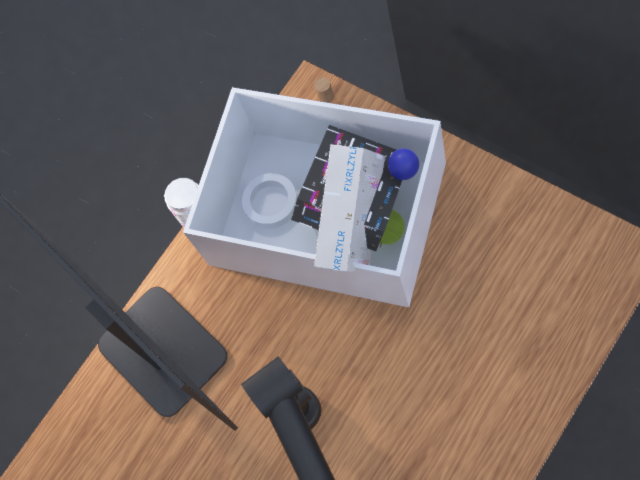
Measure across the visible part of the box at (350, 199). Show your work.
Physical size: about 20.5 cm
Edges: (341, 270), (358, 148)
Size in pixels = sqrt((358 - 341)^2 + (270 - 148)^2) = 123 px
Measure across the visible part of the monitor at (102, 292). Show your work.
Physical size: about 51.6 cm
Edges: (27, 217), (237, 427)
Size in pixels = sqrt((237 - 27)^2 + (427 - 217)^2) = 297 px
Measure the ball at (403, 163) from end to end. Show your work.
Physical size: about 5.3 cm
Edges: (403, 149), (403, 179)
Size in pixels = 179 - 149 = 30 px
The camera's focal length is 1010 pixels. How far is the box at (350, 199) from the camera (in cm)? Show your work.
Depth = focal length * physical size / size in pixels = 1010 * 20.5 / 123 = 168.3 cm
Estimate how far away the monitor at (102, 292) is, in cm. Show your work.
Depth = focal length * physical size / size in pixels = 1010 * 51.6 / 297 = 175.5 cm
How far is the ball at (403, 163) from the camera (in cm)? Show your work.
Depth = focal length * physical size / size in pixels = 1010 * 5.3 / 30 = 178.4 cm
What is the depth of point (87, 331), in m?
2.658
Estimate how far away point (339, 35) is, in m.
2.862
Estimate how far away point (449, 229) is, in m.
1.902
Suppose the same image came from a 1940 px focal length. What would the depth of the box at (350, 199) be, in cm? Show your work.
Depth = focal length * physical size / size in pixels = 1940 * 20.5 / 123 = 323.3 cm
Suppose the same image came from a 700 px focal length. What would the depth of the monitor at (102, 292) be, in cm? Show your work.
Depth = focal length * physical size / size in pixels = 700 * 51.6 / 297 = 121.6 cm
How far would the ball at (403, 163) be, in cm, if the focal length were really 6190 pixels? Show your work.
Depth = focal length * physical size / size in pixels = 6190 * 5.3 / 30 = 1093.6 cm
